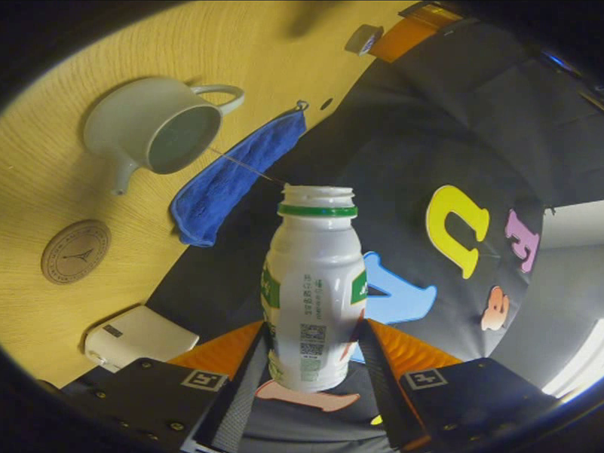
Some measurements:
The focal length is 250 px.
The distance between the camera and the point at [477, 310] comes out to 64.6 centimeters.
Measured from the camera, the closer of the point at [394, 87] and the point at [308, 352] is the point at [308, 352].
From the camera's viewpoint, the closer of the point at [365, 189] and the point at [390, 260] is the point at [390, 260].
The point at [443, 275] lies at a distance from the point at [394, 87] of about 71.5 centimeters.
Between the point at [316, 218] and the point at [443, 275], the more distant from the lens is the point at [443, 275].
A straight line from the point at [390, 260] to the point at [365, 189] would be 25.7 centimeters long.
